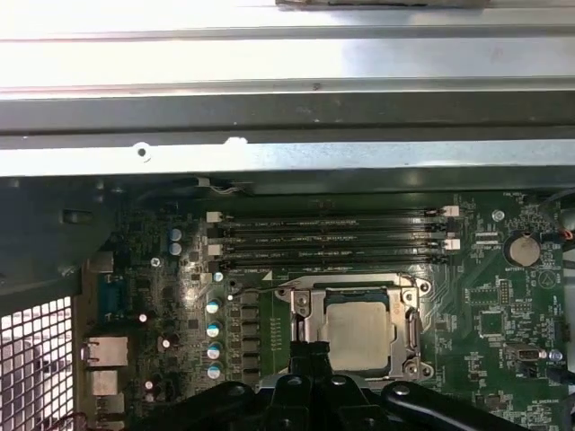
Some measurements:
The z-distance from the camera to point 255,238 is 9.2 inches.
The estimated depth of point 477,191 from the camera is 9.2 inches.
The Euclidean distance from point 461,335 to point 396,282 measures 2.2 inches.
